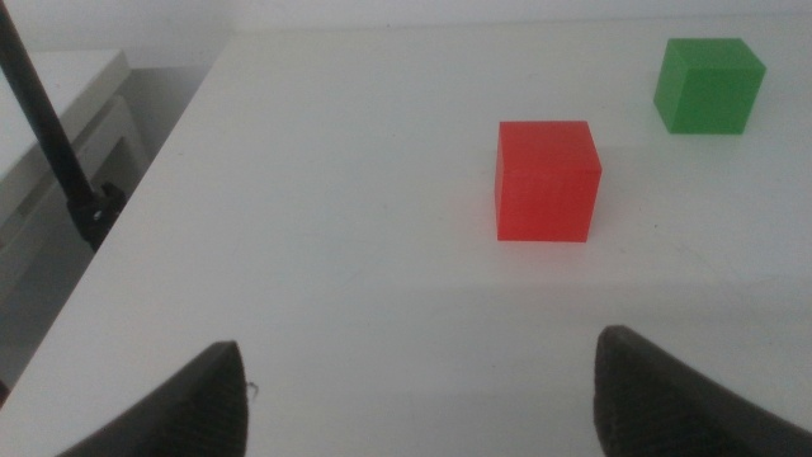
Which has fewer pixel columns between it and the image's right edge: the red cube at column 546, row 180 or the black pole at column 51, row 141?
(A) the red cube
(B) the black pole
A
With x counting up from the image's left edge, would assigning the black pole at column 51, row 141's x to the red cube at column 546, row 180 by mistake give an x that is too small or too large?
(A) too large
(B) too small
B
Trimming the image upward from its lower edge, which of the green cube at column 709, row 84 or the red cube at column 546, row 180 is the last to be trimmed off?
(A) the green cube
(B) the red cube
A
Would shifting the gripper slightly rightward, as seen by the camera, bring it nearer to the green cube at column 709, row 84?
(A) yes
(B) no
A
